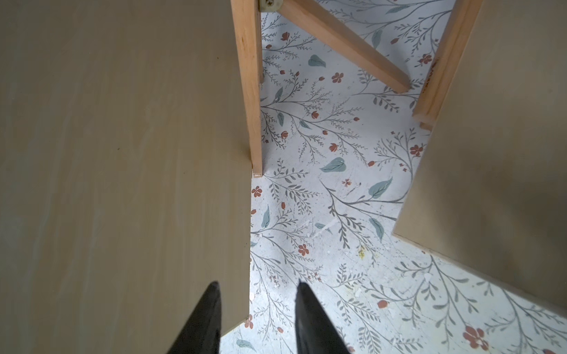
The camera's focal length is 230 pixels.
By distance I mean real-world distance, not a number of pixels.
What is the Euclidean distance between the spot at (333, 298) and the spot at (436, 54)?
Answer: 289mm
From this vantage point, how far off is the spot at (333, 298)?
Answer: 304mm
What margin of depth does the spot at (432, 104) have over the spot at (308, 331)?
Answer: 177mm
Taking 800mm as the threshold, is the spot at (344, 89) beyond it from the camera?
Answer: nope
Give me the range from the camera to the spot at (2, 195).
Answer: 77mm
Can you tell how far the spot at (342, 210) is from the camera?
Answer: 320mm
Find the depth of the spot at (436, 54).
Answer: 266mm
